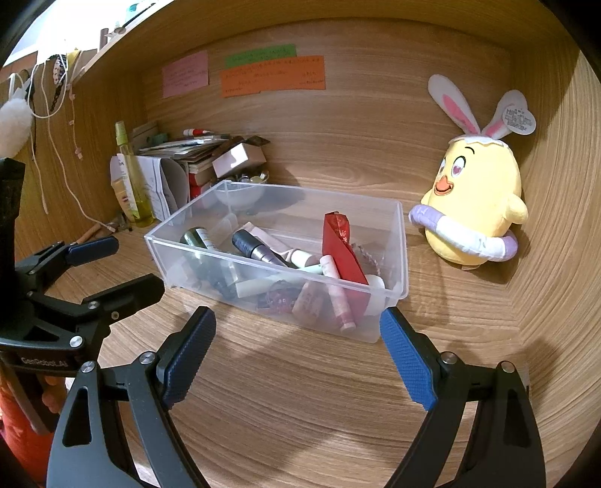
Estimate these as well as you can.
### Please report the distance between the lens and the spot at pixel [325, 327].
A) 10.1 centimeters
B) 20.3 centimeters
B

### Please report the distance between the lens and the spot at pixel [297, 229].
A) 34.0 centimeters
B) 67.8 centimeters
A

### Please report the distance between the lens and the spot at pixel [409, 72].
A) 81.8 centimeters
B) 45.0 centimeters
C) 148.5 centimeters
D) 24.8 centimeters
D

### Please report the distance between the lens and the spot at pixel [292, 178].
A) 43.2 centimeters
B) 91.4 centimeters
A

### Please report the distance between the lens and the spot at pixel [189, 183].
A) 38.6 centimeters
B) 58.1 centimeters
A

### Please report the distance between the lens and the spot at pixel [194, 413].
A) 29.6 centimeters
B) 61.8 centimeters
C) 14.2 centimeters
C

